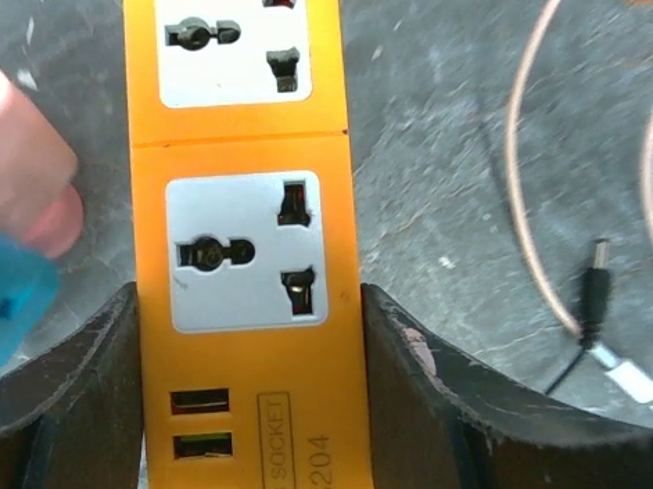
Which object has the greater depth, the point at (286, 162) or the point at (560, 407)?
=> point at (286, 162)
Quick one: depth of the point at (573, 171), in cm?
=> 21.0
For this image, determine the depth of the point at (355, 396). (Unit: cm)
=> 13.2
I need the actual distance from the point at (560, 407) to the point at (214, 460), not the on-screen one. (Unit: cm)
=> 7.6
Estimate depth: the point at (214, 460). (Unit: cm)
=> 12.8
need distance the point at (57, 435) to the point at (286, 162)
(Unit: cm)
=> 7.7
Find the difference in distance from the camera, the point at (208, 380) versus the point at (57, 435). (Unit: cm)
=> 5.7
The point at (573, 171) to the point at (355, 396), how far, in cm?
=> 12.3
